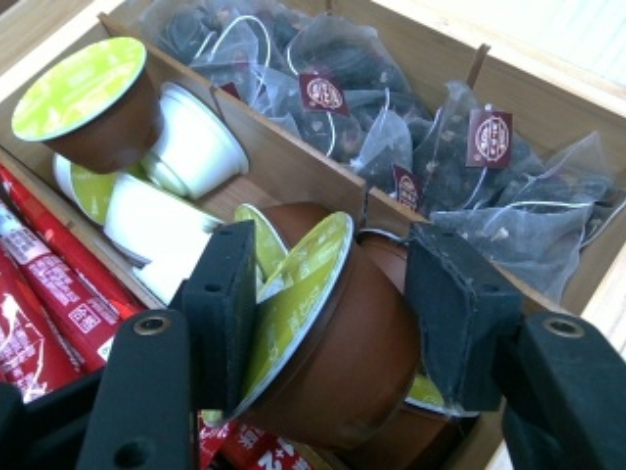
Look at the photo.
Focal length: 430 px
<question>Is the spot at x=595, y=312 in front of the spot at x=304, y=310, as seen from the camera? (Y/N)</question>
<answer>N</answer>
<question>How far into the scene is the brown coffee capsule @ x=343, y=339, counting from the camera?</question>
<answer>8.1 cm</answer>
<question>What's the depth of the spot at x=186, y=267 in this frame?</question>
<answer>15.3 cm</answer>
<question>please estimate depth for the spot at x=331, y=447</question>
<answer>8.7 cm</answer>
<question>hey which is further back, the spot at x=419, y=347 or the spot at x=538, y=28</question>
<answer>the spot at x=538, y=28</answer>
